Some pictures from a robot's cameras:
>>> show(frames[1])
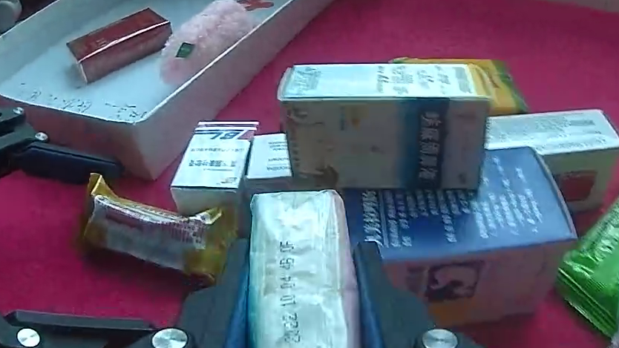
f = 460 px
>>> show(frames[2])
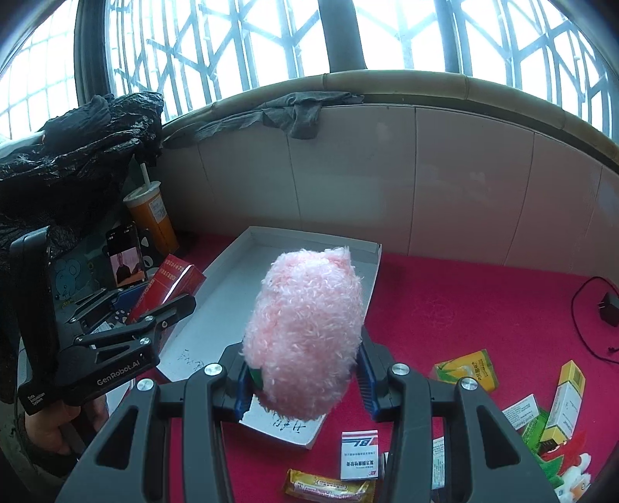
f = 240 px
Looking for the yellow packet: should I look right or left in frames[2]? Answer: right
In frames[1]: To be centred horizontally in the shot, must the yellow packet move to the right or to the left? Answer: right
